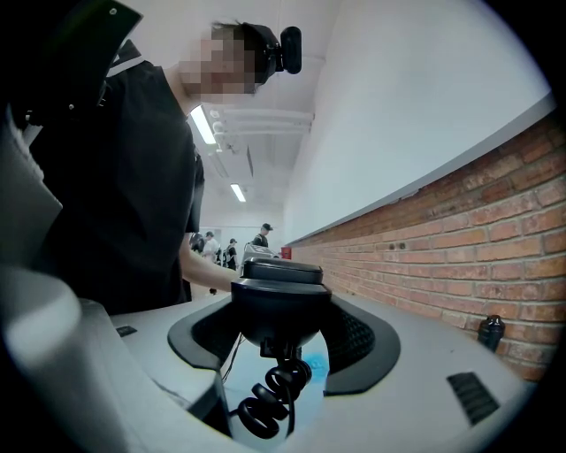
How far off is the spot at column 354, row 309 from whoever took this picture (inches)? Use a full sentence. Along the camera's viewing axis, the spot at column 354, row 309 is 2.8 inches out.
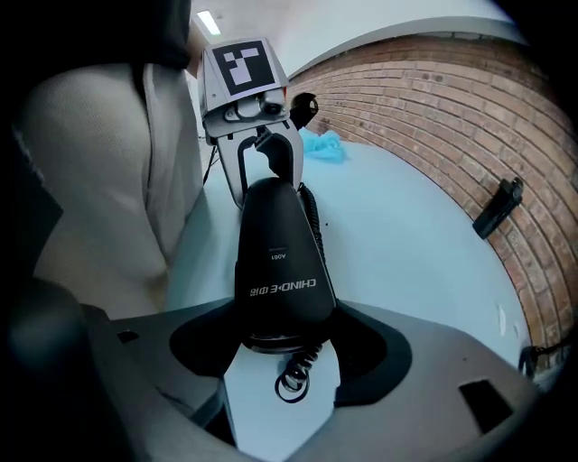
How far off is the spot at column 387, row 164 from whoever took this picture (inches)? Use a full sentence. Along the camera's viewing axis, the spot at column 387, row 164 is 15.9 inches out.
